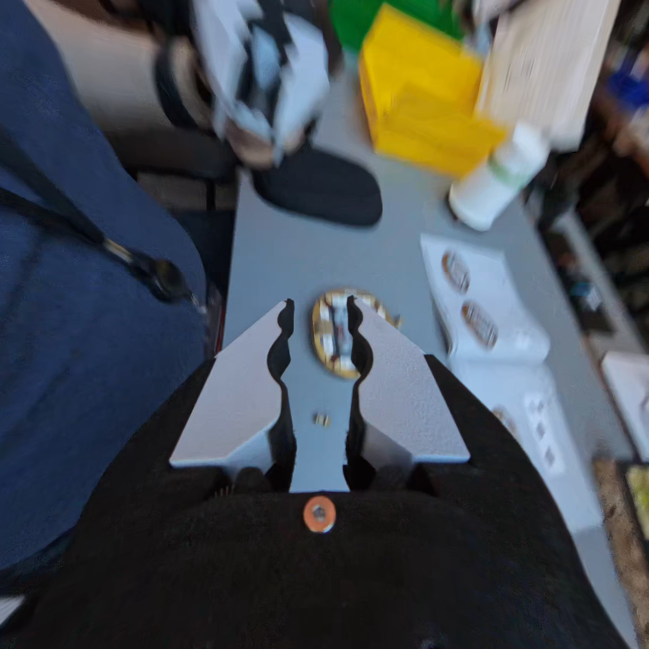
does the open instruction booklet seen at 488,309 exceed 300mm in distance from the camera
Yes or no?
yes
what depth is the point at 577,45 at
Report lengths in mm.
410mm
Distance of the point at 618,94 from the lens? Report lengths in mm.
1600mm
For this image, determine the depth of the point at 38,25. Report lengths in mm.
167mm
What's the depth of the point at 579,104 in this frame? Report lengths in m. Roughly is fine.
0.41m
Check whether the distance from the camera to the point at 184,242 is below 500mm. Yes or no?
yes
